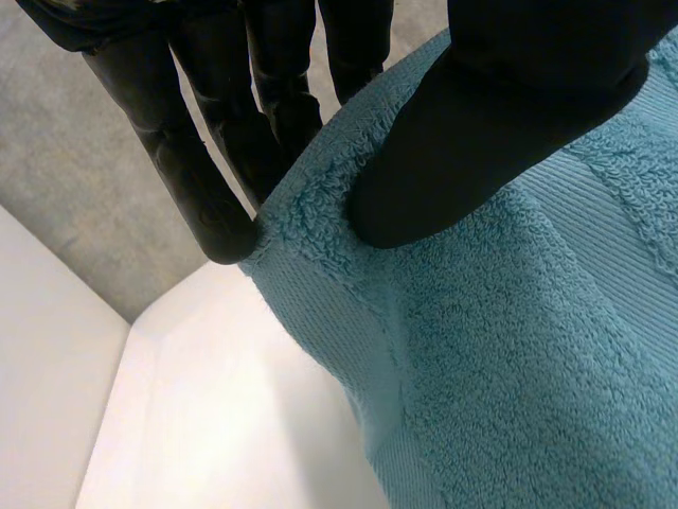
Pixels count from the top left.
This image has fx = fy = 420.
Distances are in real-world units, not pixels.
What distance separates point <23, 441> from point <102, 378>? ~13.7 centimetres
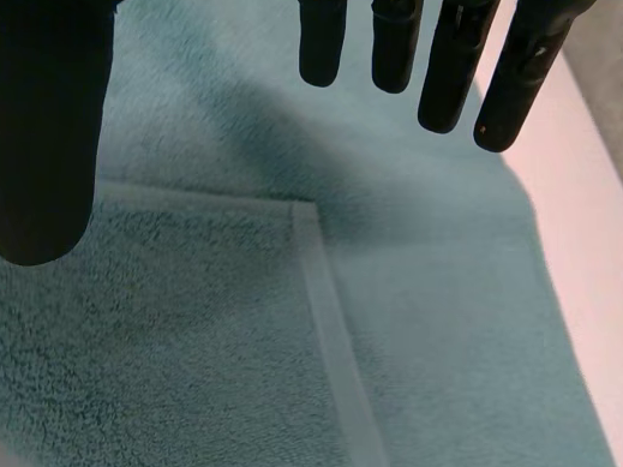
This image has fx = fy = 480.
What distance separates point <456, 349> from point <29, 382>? ~19.9 centimetres
